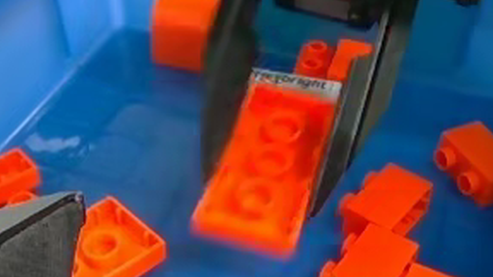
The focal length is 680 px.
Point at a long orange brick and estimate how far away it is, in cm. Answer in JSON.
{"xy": [264, 165], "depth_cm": 21.1}
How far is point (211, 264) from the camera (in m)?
0.233
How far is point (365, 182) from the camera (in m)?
0.247
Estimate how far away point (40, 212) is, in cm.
8.8
